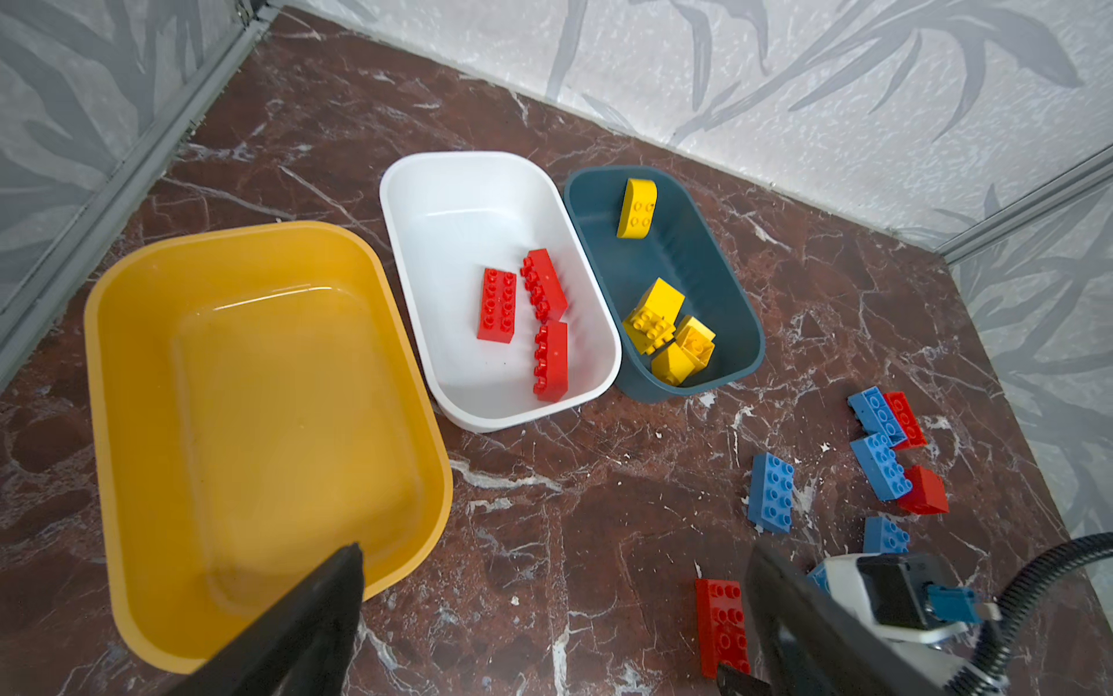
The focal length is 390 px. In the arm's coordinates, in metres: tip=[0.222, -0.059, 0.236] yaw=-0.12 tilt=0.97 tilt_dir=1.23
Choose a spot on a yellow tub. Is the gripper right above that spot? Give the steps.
Yellow tub: at (108, 337)
Where the gripper would land: (457, 565)
Offset right in the image ~ -0.219 m
Offset up in the image ~ 0.115 m
Image right, in the arm's axes = (cos(yaw), sin(yaw)) = (cos(-0.12), sin(-0.12)) = (0.993, -0.120)
Image up, in the arm's axes = (-sin(yaw), cos(yaw)) = (0.120, 0.993)
Move = offset right * image right + offset up * image up = -0.219 * (0.993, -0.120) + 0.115 * (0.120, 0.993) = (-0.204, 0.140) m
Target = tip + move = (0.222, -0.059) + (-0.204, 0.140) = (0.018, 0.081) m
Distance to move = sqrt((-0.204)**2 + 0.140**2) = 0.247 m
Lined up (within 0.02 m)? 0.247 >= 0.02, so no
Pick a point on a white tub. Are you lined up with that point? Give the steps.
White tub: at (421, 175)
Where the gripper would land: (457, 565)
Offset right in the image ~ -0.066 m
Offset up in the image ~ 0.300 m
Image right, in the arm's axes = (cos(yaw), sin(yaw)) = (cos(-0.12), sin(-0.12)) = (0.993, -0.120)
Image up, in the arm's axes = (-sin(yaw), cos(yaw)) = (0.120, 0.993)
Move = offset right * image right + offset up * image up = -0.066 * (0.993, -0.120) + 0.300 * (0.120, 0.993) = (-0.030, 0.306) m
Target = tip + move = (0.222, -0.059) + (-0.030, 0.306) = (0.192, 0.247) m
Distance to move = sqrt((-0.030)**2 + 0.306**2) = 0.307 m
Lined up (within 0.02 m)? 0.307 >= 0.02, so no
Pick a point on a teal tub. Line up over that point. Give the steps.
Teal tub: at (723, 283)
Where the gripper would land: (457, 565)
Offset right in the image ~ 0.254 m
Offset up in the image ~ 0.250 m
Image right, in the arm's axes = (cos(yaw), sin(yaw)) = (cos(-0.12), sin(-0.12)) = (0.993, -0.120)
Image up, in the arm's axes = (-sin(yaw), cos(yaw)) = (0.120, 0.993)
Move = offset right * image right + offset up * image up = 0.254 * (0.993, -0.120) + 0.250 * (0.120, 0.993) = (0.282, 0.218) m
Target = tip + move = (0.222, -0.059) + (0.282, 0.218) = (0.504, 0.159) m
Distance to move = sqrt(0.282**2 + 0.218**2) = 0.356 m
Lined up to begin with (within 0.02 m)? 0.356 >= 0.02, so no
